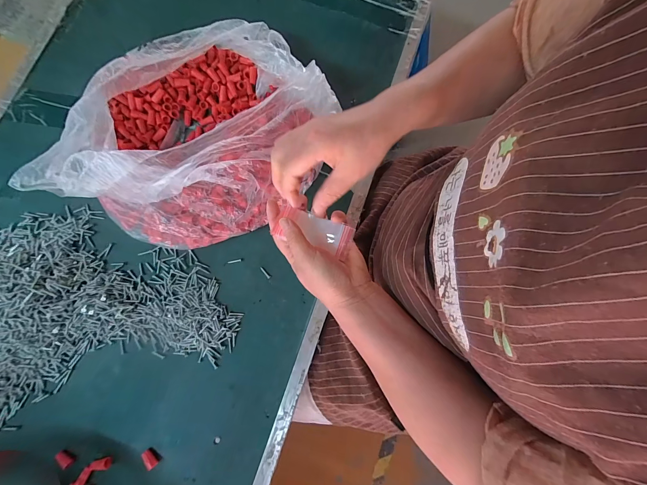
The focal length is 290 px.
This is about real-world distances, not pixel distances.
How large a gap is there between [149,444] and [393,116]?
500 millimetres

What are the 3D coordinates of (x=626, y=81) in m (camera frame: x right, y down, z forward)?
(0.161, -0.086, 0.153)

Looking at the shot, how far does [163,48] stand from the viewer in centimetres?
42.6

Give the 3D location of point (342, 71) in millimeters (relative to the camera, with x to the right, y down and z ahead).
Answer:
(32, -291, 485)

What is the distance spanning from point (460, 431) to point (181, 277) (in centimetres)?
37.9

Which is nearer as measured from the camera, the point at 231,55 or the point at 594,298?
the point at 594,298

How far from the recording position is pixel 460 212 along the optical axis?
237mm

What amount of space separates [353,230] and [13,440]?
51.7 cm

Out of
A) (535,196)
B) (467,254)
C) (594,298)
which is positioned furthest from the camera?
(467,254)

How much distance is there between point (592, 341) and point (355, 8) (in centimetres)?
58.4

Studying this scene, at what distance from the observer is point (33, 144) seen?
0.450 meters

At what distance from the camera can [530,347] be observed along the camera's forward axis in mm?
161

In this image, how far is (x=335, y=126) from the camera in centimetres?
26.9

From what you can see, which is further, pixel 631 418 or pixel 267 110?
pixel 267 110

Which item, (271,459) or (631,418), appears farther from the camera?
(271,459)

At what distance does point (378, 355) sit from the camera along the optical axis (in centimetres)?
29.4

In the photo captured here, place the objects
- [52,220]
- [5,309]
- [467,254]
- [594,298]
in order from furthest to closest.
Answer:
[52,220], [5,309], [467,254], [594,298]

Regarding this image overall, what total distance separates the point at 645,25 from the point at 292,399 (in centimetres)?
45.6

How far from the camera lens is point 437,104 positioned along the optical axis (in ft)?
0.909

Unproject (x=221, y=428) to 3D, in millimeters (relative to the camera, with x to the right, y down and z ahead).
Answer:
(-136, 249, 386)

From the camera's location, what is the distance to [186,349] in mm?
393

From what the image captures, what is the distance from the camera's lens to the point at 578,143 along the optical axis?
0.160 m

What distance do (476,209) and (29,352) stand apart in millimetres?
557
